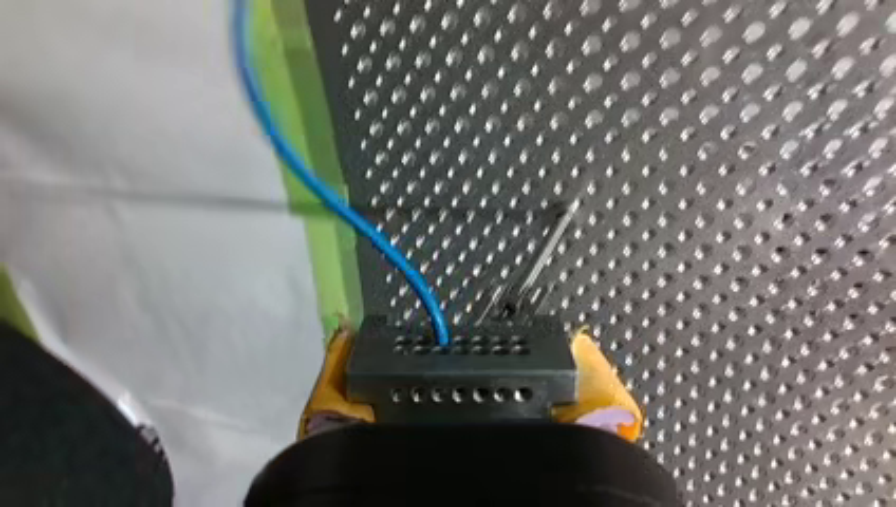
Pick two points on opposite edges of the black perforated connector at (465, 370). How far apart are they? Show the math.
Actual size ≈ 4.0 cm
Edge pixels: (347, 370), (575, 370)
Apparent size = 575 - 347 = 228 px
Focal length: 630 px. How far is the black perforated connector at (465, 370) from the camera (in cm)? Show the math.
Depth = focal length * actual size / apparent size = 630 * 4.0 / 228 = 11.1 cm
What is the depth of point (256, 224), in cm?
48.9
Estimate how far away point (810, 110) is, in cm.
32.1
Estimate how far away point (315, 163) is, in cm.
44.2
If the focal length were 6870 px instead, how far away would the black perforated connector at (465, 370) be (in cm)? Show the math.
Depth = focal length * actual size / apparent size = 6870 * 4.0 / 228 = 120.5 cm
